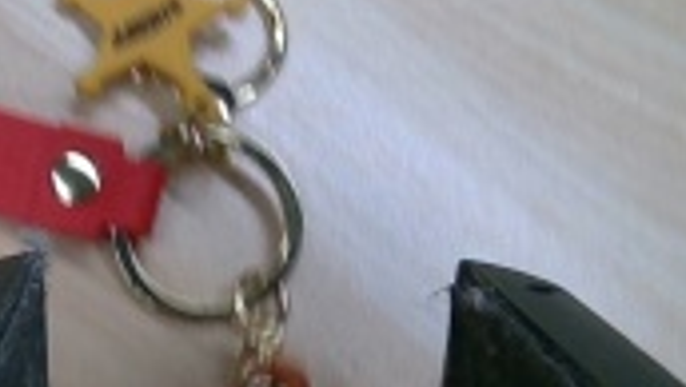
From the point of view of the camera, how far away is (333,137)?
14.9 centimetres

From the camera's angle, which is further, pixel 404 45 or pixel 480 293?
pixel 404 45

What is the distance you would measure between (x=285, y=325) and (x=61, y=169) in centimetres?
4.3

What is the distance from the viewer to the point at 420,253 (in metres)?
0.15

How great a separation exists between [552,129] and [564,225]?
0.67 inches

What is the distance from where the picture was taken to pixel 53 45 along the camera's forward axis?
13.7cm

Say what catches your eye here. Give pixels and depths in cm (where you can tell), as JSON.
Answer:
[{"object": "star badge", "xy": [145, 17], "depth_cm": 14.0}, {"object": "metal ring", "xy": [209, 237]}]

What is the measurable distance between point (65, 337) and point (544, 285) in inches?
2.79

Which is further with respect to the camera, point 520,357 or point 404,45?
point 404,45

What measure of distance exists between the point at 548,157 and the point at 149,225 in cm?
7.1

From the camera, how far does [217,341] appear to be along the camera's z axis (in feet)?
0.45

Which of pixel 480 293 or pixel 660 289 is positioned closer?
pixel 480 293

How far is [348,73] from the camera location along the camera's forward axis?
0.501ft

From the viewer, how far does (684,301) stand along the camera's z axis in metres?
0.16

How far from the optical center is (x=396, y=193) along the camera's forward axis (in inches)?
5.95

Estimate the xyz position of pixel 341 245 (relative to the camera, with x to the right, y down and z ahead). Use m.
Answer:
(-0.001, 0.009, 0.146)

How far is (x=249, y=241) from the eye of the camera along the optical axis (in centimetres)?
14.1

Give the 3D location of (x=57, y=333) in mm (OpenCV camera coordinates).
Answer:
(-44, 21, 128)
